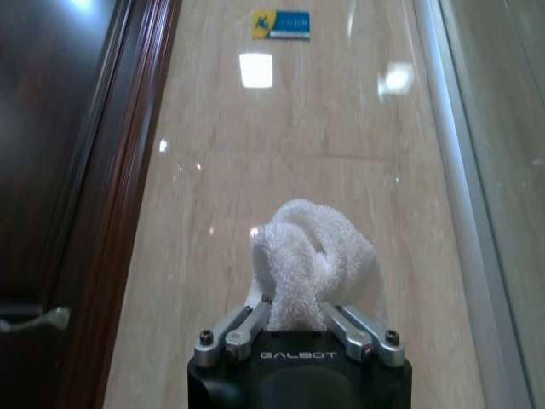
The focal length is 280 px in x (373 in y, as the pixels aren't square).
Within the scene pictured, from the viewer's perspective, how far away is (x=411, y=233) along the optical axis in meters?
0.436

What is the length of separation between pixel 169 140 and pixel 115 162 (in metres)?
0.092

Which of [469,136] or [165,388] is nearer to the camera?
[165,388]

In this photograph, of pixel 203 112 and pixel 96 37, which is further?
pixel 96 37

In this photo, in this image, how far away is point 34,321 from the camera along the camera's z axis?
44.2 cm

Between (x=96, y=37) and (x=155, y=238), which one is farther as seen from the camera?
(x=96, y=37)

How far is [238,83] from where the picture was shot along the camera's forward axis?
0.534m

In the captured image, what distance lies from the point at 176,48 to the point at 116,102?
194mm

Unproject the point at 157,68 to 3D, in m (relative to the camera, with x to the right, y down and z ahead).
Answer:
(-0.222, -0.201, 0.514)

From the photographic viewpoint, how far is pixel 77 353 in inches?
13.67

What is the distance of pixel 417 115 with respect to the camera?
20.18 inches

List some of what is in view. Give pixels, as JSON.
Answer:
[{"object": "bunched towel", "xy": [310, 256]}]

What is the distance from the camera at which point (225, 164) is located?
0.474 metres

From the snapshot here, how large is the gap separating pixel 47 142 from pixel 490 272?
0.857 metres

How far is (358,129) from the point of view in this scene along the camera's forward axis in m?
0.500

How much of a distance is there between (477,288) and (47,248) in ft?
2.440

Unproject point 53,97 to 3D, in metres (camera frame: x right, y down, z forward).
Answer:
(-0.524, -0.199, 0.640)

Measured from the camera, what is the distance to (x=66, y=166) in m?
0.581
